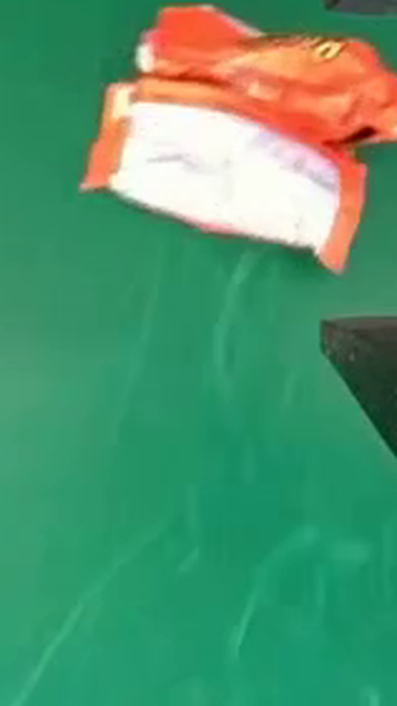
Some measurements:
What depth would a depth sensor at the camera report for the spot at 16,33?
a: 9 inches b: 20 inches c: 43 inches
a
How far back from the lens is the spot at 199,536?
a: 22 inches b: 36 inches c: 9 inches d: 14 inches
c
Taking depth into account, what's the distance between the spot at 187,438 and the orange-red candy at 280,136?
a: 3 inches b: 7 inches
a
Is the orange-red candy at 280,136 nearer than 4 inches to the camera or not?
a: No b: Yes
a
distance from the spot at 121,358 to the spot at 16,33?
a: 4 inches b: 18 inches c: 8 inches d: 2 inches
a
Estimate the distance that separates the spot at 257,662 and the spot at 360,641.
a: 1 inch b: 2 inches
a
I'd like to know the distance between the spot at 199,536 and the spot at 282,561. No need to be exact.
1 inch
